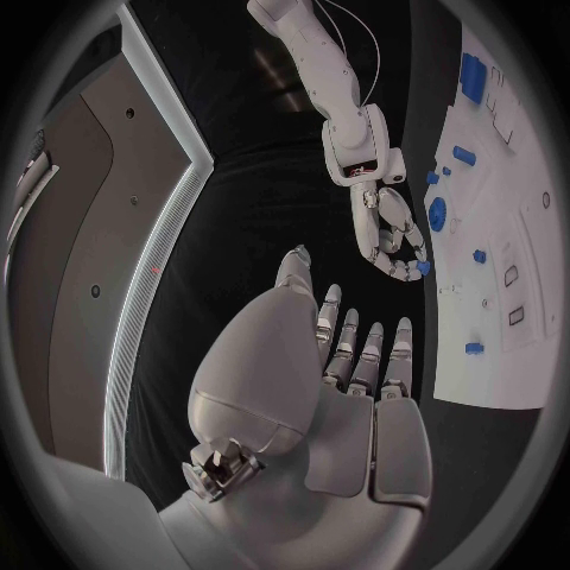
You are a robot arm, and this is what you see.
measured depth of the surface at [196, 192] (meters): 1.305
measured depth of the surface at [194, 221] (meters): 1.166
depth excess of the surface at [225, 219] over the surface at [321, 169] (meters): 0.155
